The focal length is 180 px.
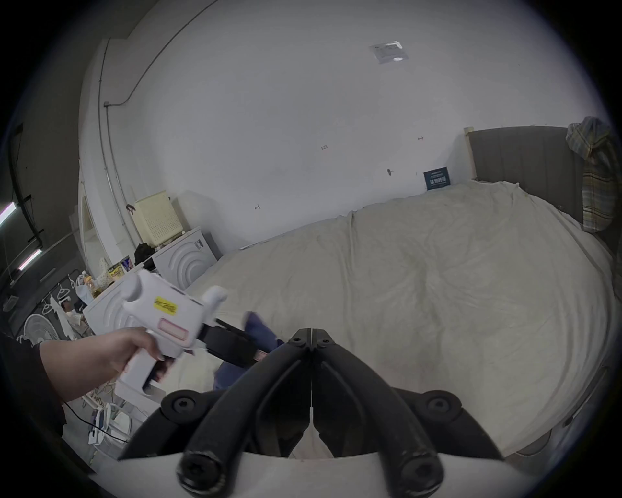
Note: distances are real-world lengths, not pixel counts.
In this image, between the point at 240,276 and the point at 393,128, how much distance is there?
1230mm

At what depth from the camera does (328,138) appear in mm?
1035

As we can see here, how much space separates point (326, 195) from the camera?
121.1 centimetres

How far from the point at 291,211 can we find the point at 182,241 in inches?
36.85

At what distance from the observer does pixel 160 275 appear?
1.028m

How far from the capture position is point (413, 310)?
331 mm

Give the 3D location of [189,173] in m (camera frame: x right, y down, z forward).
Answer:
(-1.136, -0.703, 1.388)

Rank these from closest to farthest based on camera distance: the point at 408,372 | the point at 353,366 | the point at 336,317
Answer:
1. the point at 353,366
2. the point at 408,372
3. the point at 336,317

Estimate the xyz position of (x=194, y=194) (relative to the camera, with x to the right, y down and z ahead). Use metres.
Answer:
(-1.101, -0.520, 1.477)

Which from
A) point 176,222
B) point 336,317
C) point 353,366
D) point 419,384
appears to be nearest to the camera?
point 353,366

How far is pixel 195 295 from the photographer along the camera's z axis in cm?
88.6

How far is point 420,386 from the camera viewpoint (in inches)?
7.83

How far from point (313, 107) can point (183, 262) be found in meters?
1.465

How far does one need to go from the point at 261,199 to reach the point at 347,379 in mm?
1410

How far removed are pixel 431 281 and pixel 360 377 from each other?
40.3cm

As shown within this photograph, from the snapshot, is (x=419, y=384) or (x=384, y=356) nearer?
(x=419, y=384)

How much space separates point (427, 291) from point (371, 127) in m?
1.030

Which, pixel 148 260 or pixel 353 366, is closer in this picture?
pixel 353 366

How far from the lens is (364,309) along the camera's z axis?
39.7 cm

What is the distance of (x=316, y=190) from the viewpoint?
1214 mm

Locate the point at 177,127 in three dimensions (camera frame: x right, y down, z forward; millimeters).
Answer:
(-1273, -1156, 1189)

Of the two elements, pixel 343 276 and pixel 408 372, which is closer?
pixel 408 372

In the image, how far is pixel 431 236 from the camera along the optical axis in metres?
0.516
